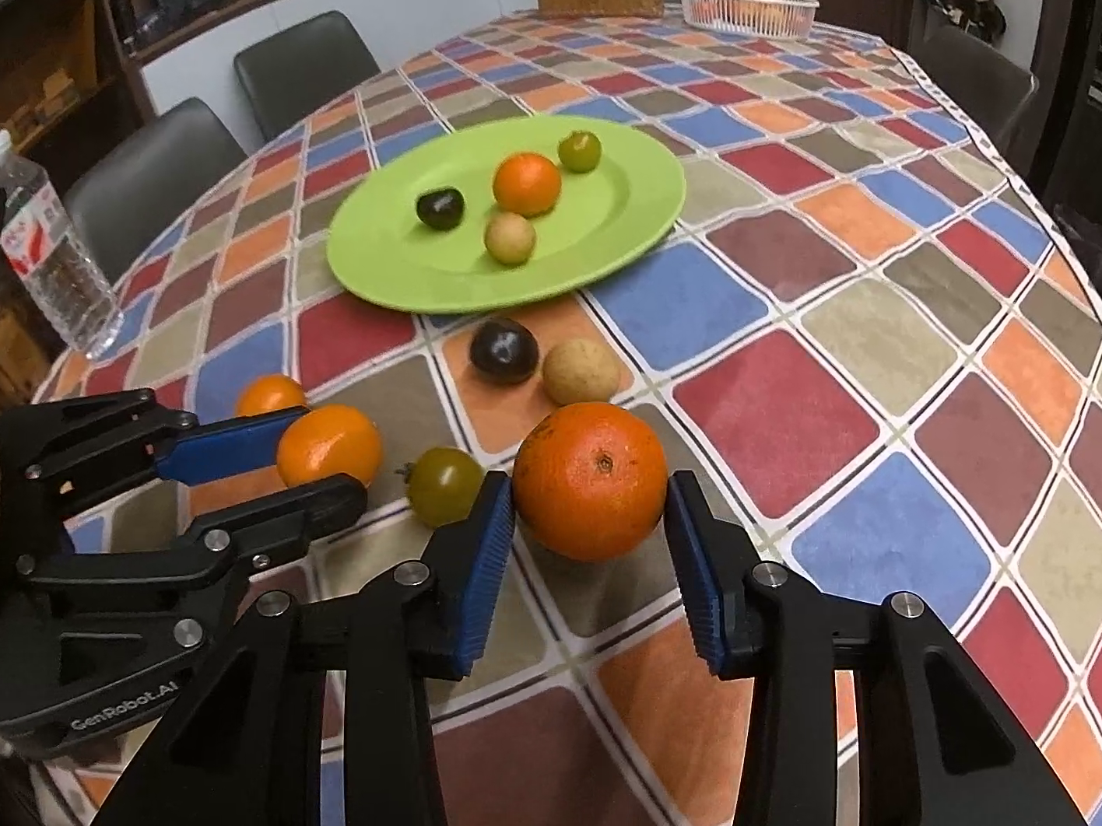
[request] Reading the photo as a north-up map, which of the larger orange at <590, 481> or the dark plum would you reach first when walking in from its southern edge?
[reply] The larger orange.
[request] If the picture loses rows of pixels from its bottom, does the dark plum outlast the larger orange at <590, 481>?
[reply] Yes.
